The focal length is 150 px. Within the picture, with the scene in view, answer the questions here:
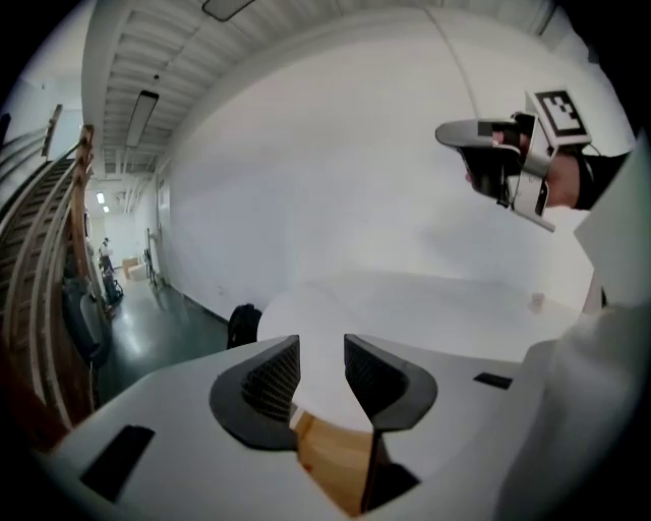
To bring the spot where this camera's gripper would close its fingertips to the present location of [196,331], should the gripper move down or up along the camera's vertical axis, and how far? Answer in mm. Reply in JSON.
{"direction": "down", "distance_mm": 677}

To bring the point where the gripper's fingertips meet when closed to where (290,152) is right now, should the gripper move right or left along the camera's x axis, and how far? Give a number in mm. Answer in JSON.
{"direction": "left", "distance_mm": 164}

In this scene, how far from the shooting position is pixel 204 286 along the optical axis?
52.45 inches

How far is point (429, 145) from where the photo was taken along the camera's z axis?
44.1 cm

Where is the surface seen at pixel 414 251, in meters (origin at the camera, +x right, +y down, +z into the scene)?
(0.390, -0.039, 0.574)

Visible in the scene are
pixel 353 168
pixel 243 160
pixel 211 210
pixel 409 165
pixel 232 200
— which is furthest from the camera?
pixel 211 210

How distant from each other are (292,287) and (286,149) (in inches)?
30.21

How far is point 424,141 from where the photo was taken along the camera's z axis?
445mm

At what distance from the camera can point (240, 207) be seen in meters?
0.904

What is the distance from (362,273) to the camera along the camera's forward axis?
0.683 meters

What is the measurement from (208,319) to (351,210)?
178.3 cm

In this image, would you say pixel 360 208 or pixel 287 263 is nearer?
pixel 360 208

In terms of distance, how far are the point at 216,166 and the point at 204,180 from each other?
0.199 metres

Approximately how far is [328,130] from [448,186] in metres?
0.578

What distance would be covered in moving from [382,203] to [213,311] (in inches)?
70.33

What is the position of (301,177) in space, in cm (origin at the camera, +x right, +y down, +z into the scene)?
(-9.4, -41.5, 69.8)

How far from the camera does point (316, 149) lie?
2.075 feet

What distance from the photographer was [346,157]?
1.940 ft

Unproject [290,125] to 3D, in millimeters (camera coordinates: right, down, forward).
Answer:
(-161, -728, 651)

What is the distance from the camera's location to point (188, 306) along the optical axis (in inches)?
61.85

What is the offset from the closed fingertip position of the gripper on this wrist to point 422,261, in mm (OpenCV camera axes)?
(418, -54, 457)

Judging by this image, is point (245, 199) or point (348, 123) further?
point (245, 199)

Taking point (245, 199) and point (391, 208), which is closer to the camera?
point (391, 208)

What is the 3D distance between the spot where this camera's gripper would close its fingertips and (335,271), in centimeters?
62.9

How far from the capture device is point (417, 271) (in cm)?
58.5

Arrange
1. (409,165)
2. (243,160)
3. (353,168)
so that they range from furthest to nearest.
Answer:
(243,160) → (353,168) → (409,165)

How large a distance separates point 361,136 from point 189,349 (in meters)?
2.026
